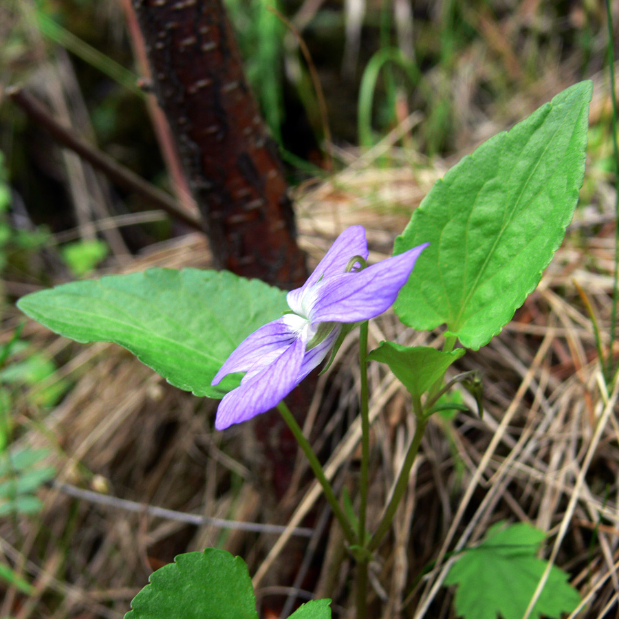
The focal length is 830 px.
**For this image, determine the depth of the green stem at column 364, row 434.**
Somewhere near 10.1 centimetres.

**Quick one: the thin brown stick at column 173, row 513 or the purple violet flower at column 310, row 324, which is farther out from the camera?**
The thin brown stick sits farther back.

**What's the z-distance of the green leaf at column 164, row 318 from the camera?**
The depth is 11.5 centimetres.

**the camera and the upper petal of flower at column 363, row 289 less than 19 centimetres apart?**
yes

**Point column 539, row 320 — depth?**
15.7 centimetres from the camera.

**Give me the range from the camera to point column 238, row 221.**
Approximately 13.7 centimetres.

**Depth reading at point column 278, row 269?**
I'd estimate 14.1 centimetres.

